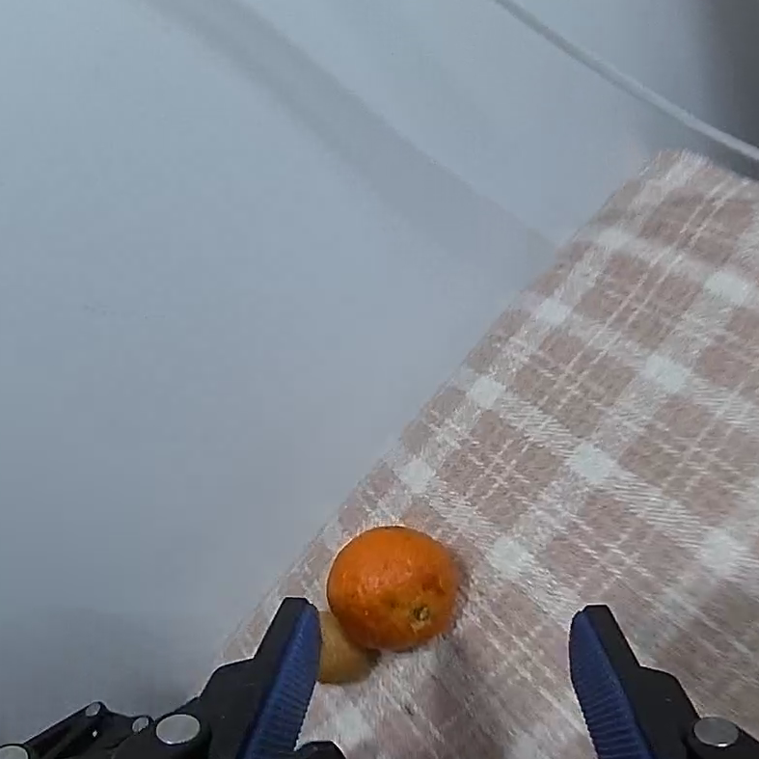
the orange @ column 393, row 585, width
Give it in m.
0.040 m
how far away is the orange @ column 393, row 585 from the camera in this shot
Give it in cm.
16.5 cm
